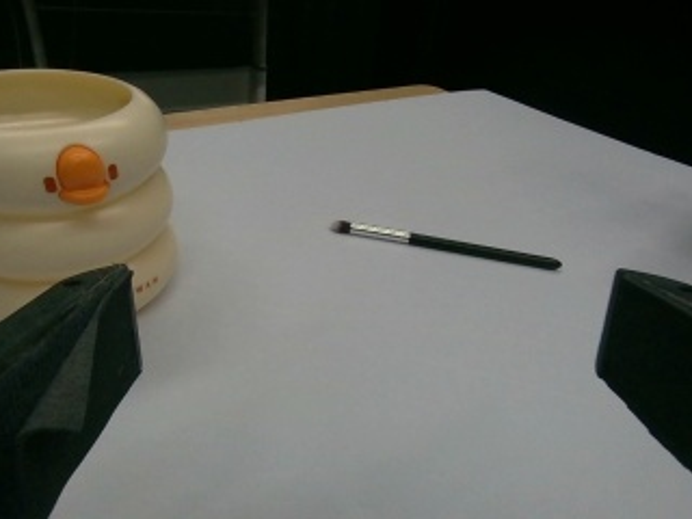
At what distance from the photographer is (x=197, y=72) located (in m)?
1.70

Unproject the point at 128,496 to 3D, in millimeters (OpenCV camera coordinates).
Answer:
(-77, 84, 162)

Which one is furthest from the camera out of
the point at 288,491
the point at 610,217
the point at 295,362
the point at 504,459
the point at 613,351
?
the point at 610,217

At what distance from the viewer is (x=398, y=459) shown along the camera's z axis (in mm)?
191

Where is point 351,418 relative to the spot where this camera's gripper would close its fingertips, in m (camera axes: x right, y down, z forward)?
(-0.001, 0.061, 0.089)

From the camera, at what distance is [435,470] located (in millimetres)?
189

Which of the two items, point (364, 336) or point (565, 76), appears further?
point (565, 76)

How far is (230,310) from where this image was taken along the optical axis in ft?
0.81

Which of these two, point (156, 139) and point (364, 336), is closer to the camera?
point (156, 139)

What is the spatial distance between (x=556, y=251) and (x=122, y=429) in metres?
0.30

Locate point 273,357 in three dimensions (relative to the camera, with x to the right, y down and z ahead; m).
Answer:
(-0.035, 0.047, 0.224)

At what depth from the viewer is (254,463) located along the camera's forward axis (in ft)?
0.59

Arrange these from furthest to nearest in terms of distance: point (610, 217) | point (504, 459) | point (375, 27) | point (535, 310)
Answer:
point (375, 27), point (610, 217), point (535, 310), point (504, 459)

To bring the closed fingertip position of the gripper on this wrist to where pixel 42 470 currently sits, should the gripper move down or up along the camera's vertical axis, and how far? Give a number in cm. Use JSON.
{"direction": "down", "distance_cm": 2.0}

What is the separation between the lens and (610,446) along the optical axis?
0.693ft

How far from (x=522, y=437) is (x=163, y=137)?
0.684ft

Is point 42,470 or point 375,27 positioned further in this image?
point 375,27

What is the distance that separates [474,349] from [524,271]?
3.75 inches

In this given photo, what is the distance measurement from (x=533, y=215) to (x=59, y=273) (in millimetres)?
340

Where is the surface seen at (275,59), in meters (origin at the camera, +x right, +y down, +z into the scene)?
(-0.269, -0.762, 1.772)

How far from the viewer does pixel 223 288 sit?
0.26m

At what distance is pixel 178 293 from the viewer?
0.25 metres

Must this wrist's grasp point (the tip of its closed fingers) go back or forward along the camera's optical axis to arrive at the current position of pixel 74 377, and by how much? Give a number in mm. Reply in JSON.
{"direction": "back", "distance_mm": 47}

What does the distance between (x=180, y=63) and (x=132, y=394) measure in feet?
5.62

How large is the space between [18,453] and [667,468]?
0.24 m

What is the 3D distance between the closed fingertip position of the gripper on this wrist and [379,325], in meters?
0.14

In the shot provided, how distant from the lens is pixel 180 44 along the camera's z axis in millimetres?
1614
